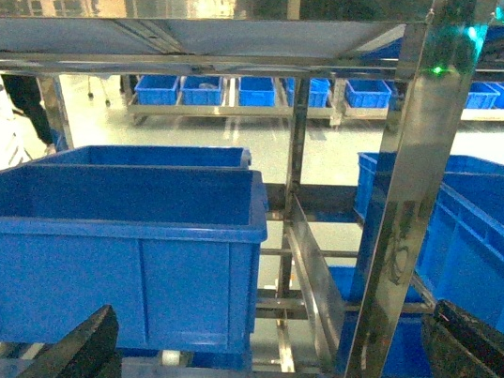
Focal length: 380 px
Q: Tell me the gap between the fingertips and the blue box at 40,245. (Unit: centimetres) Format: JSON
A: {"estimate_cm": 40.0}
